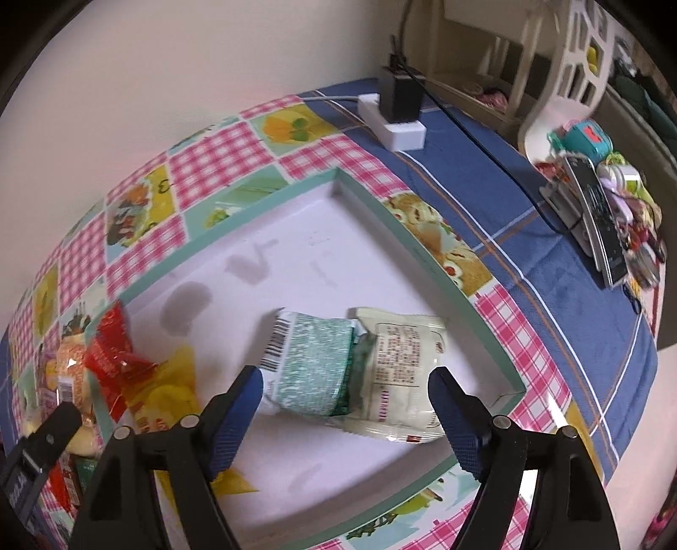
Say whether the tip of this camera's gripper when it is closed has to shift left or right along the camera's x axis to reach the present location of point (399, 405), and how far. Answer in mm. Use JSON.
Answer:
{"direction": "right", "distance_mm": 31}

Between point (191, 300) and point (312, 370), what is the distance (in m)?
0.13

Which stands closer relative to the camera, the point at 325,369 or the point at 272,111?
the point at 325,369

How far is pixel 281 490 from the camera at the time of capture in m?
0.14

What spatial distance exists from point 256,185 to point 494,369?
0.896ft

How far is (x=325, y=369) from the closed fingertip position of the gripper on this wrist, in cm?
1.7

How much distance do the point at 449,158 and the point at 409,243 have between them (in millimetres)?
167

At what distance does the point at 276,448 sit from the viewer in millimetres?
148

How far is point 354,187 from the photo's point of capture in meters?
0.21

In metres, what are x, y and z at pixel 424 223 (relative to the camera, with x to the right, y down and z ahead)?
(0.071, -0.066, 0.214)

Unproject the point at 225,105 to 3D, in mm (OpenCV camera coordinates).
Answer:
(-182, -298, 292)

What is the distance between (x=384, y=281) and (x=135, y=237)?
28.4cm

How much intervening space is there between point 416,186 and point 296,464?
0.26 meters

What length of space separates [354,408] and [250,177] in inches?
9.85

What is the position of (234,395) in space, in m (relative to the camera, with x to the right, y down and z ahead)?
(-0.039, 0.035, 0.083)

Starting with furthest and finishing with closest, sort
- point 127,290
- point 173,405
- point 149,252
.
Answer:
point 149,252 → point 127,290 → point 173,405

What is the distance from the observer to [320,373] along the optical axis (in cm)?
14.1

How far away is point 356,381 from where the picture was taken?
145 mm

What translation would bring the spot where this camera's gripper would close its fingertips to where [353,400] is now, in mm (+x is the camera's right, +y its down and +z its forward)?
(5, 22, 11)

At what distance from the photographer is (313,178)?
0.20m

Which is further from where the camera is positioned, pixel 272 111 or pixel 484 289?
pixel 272 111

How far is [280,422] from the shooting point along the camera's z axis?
155 millimetres

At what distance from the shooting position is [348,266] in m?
0.20

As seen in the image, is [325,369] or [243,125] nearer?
[325,369]

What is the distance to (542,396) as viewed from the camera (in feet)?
0.48

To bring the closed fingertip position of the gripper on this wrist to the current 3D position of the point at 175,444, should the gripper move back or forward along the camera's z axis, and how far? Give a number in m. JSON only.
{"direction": "back", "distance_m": 0.073}

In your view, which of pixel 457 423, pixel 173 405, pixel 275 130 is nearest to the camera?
pixel 457 423
